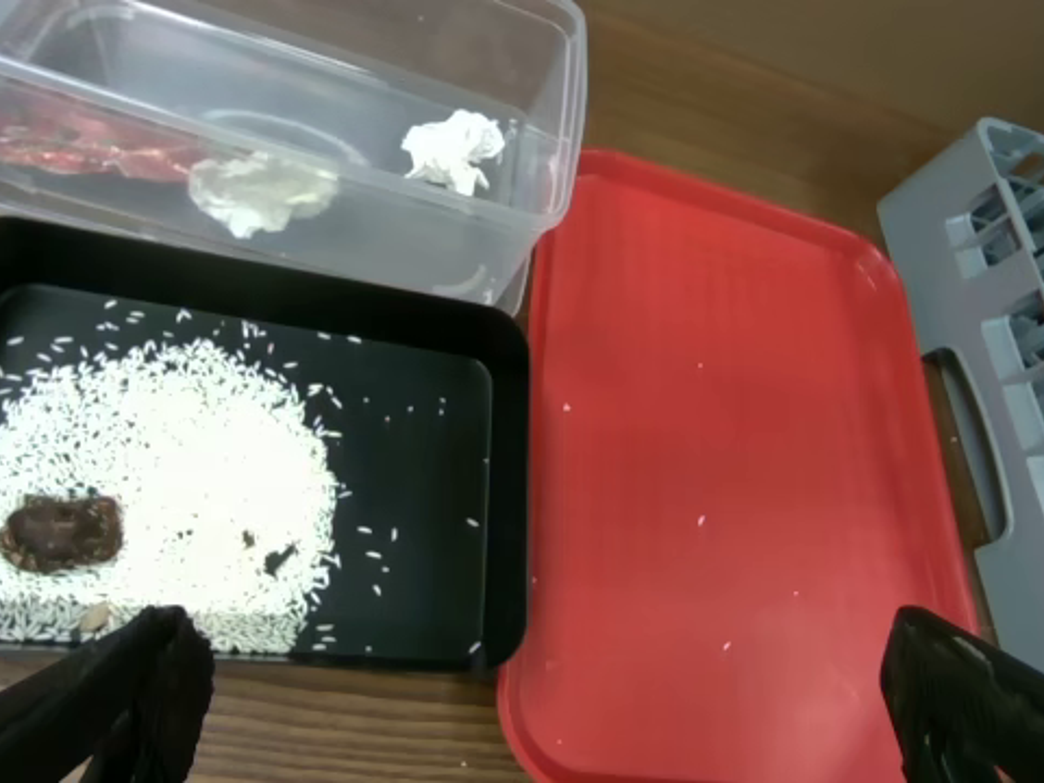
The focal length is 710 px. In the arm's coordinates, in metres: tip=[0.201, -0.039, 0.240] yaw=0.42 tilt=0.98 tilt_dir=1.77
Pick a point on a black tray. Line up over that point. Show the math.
Black tray: at (27, 275)
Going straight down, the gripper lands at: (356, 729)
Offset right in the image ≈ -0.185 m
Offset up in the image ≈ 0.194 m
Image right, in the arm's axes = (cos(yaw), sin(yaw)) = (cos(0.42), sin(0.42)) = (0.913, 0.408)
Image up, in the arm's axes = (-sin(yaw), cos(yaw)) = (-0.408, 0.913)
Move = offset right * image right + offset up * image up = -0.185 * (0.913, 0.408) + 0.194 * (-0.408, 0.913) = (-0.248, 0.102) m
Goal = tip + move = (0.201, -0.039) + (-0.248, 0.102) = (-0.047, 0.063) m
Length of the move = sqrt((-0.248)^2 + 0.102^2) = 0.268 m
Already lined up (within 0.02 m)? 0.268 >= 0.02, so no
